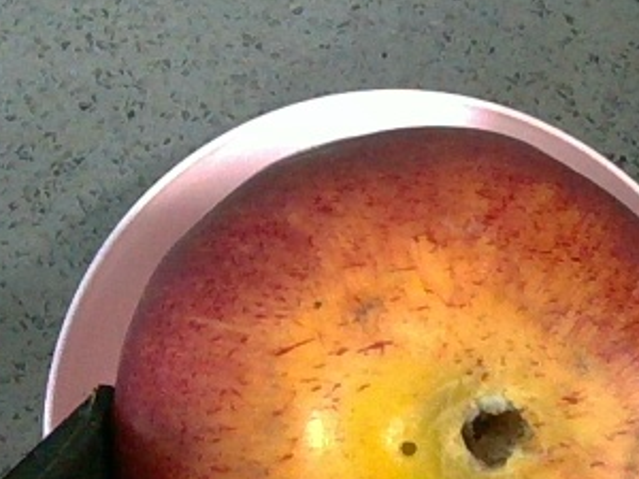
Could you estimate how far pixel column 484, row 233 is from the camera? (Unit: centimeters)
Close to 8.2 cm.
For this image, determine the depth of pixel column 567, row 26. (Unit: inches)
The camera is 8.7 in from pixel column 567, row 26.
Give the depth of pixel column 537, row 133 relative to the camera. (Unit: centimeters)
Its depth is about 15.9 cm.
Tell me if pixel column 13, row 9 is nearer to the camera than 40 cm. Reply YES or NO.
YES
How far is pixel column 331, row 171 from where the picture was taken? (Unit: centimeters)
That's 8.9 cm.
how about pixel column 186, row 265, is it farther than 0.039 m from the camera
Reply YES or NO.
YES
